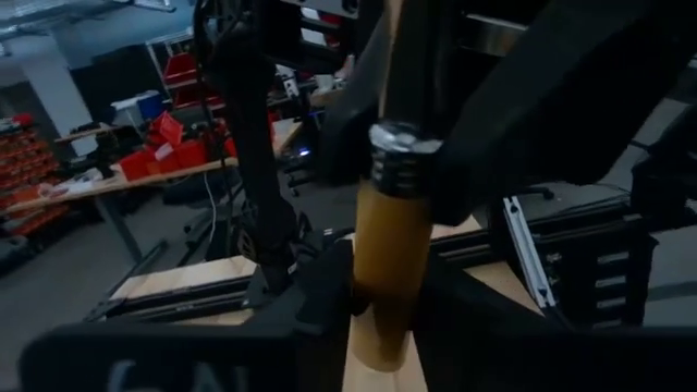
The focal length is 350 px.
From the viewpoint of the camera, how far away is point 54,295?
2.883 meters

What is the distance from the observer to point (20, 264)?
3.705 meters

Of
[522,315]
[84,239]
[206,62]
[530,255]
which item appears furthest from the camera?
[84,239]

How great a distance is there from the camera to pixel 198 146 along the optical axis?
2.174 metres

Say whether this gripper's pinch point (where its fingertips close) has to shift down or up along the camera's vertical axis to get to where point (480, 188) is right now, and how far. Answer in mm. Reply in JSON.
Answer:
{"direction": "up", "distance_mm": 21}

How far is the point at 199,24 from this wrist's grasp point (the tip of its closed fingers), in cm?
36.0

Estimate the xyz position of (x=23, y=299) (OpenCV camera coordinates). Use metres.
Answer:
(-2.758, 0.852, 2.942)

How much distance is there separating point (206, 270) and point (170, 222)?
3.347m

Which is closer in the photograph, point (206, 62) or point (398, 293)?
point (398, 293)

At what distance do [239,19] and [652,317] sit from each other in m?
1.708

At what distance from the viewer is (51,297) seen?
2.857 meters

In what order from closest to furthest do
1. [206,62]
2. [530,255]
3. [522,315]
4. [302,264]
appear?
[522,315]
[206,62]
[530,255]
[302,264]

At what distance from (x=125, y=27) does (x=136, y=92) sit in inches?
31.20

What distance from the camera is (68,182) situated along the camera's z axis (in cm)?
256.0

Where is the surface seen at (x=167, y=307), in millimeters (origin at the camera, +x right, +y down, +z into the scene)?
(-333, 197, 634)

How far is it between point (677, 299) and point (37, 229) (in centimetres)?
566.7

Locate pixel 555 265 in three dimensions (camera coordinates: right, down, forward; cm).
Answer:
(32.2, 10.4, 55.0)

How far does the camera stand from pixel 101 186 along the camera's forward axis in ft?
7.597

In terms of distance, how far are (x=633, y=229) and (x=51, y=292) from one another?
3.909 meters

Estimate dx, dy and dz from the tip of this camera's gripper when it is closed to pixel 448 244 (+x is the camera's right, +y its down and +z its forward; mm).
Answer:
(159, 60, 502)

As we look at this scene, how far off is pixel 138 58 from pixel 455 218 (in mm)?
5630

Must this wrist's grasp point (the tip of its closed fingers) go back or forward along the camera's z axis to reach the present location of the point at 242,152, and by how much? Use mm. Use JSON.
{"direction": "forward", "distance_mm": 349}

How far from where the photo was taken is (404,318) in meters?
0.087

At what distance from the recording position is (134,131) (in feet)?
14.965

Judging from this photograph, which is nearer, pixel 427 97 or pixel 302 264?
pixel 427 97

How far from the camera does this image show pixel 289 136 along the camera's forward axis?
8.113 feet

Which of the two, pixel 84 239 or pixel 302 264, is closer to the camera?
pixel 302 264
